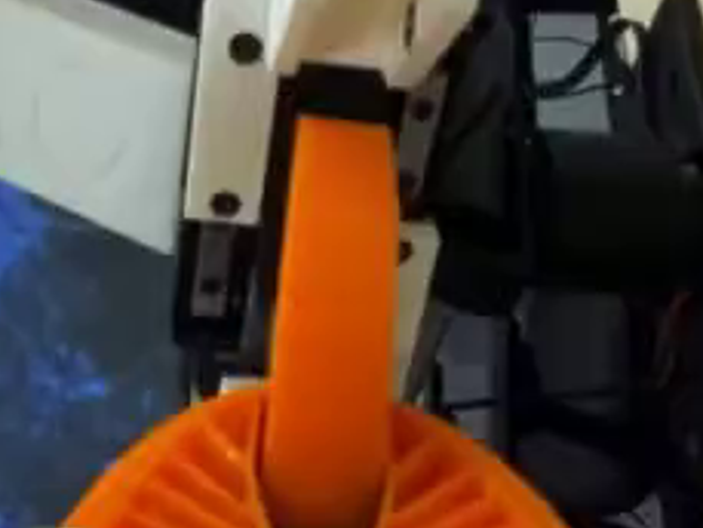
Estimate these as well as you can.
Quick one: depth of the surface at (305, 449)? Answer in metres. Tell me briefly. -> 0.138 metres or so.
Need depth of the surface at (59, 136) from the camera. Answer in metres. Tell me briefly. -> The depth is 0.313 metres.
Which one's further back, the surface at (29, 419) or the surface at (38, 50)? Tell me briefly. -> Probably the surface at (29, 419).
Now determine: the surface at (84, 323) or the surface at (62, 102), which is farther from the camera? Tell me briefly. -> That's the surface at (84, 323).
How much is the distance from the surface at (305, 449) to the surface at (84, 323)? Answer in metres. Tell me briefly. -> Roughly 2.497 metres in a straight line.
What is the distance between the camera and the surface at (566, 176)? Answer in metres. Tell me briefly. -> It's 0.421 metres away.
